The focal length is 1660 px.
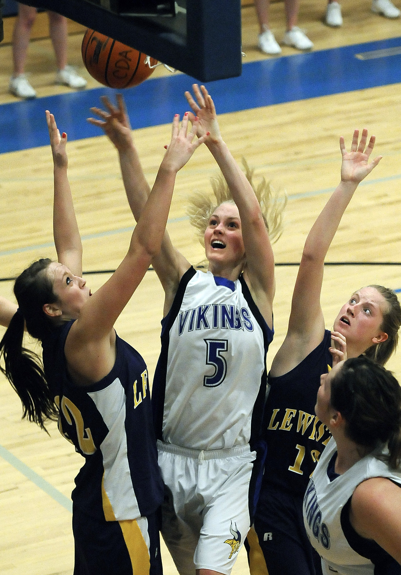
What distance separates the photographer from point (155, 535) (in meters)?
5.66

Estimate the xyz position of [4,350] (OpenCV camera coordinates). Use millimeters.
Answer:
(-687, 223, 5824)

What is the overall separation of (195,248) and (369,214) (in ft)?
5.57

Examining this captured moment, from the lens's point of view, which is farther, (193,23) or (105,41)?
(105,41)

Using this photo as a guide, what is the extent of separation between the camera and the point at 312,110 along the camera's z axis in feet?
57.5

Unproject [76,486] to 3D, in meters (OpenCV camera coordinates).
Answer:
(-0.43, 0.69, 5.74)

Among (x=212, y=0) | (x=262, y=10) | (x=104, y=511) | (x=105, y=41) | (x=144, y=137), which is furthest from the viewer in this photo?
(x=262, y=10)

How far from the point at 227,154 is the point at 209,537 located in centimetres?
136

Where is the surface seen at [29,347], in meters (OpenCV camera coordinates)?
(-1.11, 0.39, 10.78)

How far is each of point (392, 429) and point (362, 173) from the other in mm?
1514

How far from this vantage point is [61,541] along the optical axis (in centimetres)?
777

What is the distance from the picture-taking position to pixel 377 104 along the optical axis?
17641 millimetres

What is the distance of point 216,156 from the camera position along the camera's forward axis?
19.4 feet

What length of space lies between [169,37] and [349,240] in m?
8.20

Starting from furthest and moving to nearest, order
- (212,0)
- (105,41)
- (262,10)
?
(262,10), (105,41), (212,0)

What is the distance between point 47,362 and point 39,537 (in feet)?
8.05

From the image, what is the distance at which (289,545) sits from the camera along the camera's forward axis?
19.4 ft

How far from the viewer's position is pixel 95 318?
5.15 meters

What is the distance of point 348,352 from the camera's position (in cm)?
616

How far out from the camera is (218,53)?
172 inches

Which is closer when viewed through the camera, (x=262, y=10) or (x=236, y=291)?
(x=236, y=291)

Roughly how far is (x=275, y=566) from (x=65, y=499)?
2.53 meters

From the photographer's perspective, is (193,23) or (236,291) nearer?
(193,23)
